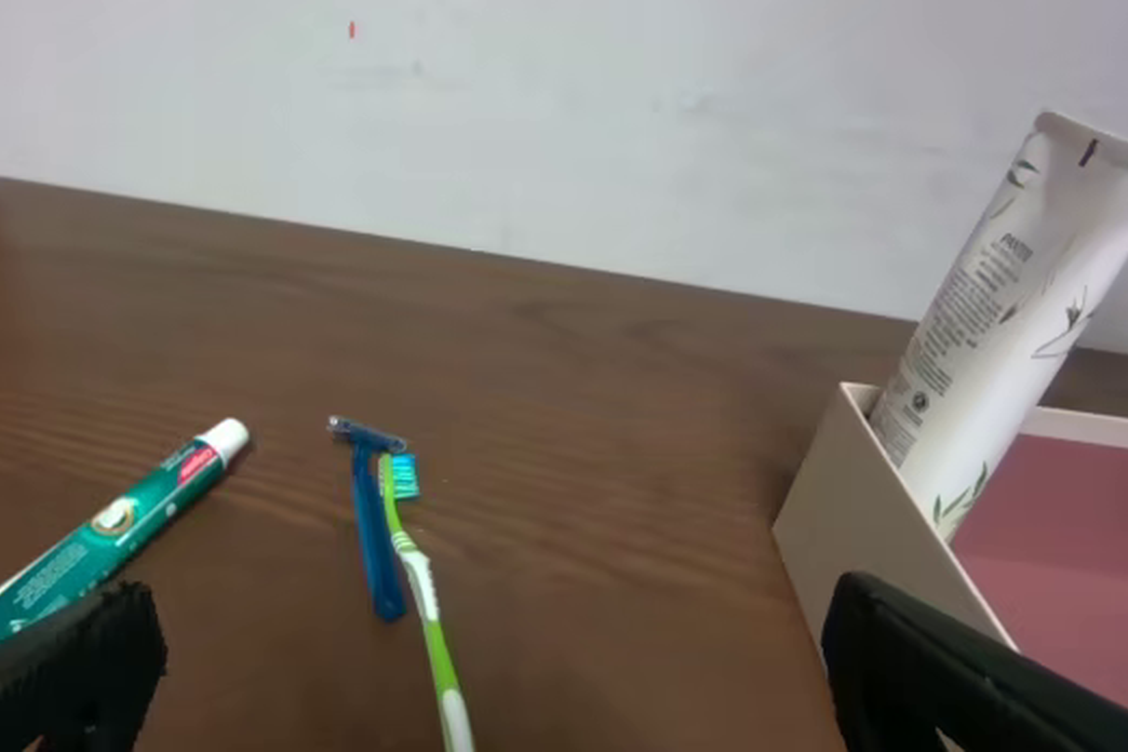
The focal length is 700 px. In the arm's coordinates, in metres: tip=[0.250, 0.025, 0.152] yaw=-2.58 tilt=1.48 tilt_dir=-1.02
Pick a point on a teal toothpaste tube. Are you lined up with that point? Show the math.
Teal toothpaste tube: pixel (89, 556)
Spot straight below the gripper: below the image
Offset right in the image ≈ -0.138 m
Offset up in the image ≈ 0.137 m
Image right, in the arm's axes = (cos(yaw), sin(yaw)) = (cos(-2.58), sin(-2.58)) = (-0.846, -0.533)
Image up, in the arm's axes = (-sin(yaw), cos(yaw)) = (0.533, -0.846)
Move = offset right × image right + offset up × image up = -0.138 × (-0.846, -0.533) + 0.137 × (0.533, -0.846) = (0.190, -0.042) m
Goal = tip + move = (0.250, 0.025) + (0.190, -0.042) = (0.440, -0.017) m
Length of the move = √(0.190² + (-0.042)²) = 0.195 m
Lined up (within 0.02 m)? 0.195 ≥ 0.02, so no
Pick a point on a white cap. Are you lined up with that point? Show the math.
White cap: pixel (227, 435)
Spot straight below the gripper: below the image
Offset right in the image ≈ -0.104 m
Offset up in the image ≈ 0.213 m
Image right, in the arm's axes = (cos(yaw), sin(yaw)) = (cos(-2.58), sin(-2.58)) = (-0.846, -0.533)
Image up, in the arm's axes = (-sin(yaw), cos(yaw)) = (0.533, -0.846)
Move = offset right × image right + offset up × image up = -0.104 × (-0.846, -0.533) + 0.213 × (0.533, -0.846) = (0.202, -0.125) m
Goal = tip + move = (0.250, 0.025) + (0.202, -0.125) = (0.452, -0.100) m
Length of the move = √(0.202² + (-0.125)²) = 0.238 m
Lined up (within 0.02 m)? 0.238 ≥ 0.02, so no
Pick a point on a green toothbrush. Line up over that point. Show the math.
Green toothbrush: pixel (396, 463)
Spot straight below the gripper: below the image
Offset right in the image ≈ -0.021 m
Offset up in the image ≈ 0.215 m
Image right, in the arm's axes = (cos(yaw), sin(yaw)) = (cos(-2.58), sin(-2.58)) = (-0.846, -0.533)
Image up, in the arm's axes = (-sin(yaw), cos(yaw)) = (0.533, -0.846)
Move = offset right × image right + offset up × image up = -0.021 × (-0.846, -0.533) + 0.215 × (0.533, -0.846) = (0.132, -0.171) m
Goal = tip + move = (0.250, 0.025) + (0.132, -0.171) = (0.382, -0.146) m
Length of the move = √(0.132² + (-0.171)²) = 0.216 m
Lined up before the move (within 0.02 m)? 0.216 ≥ 0.02, so no
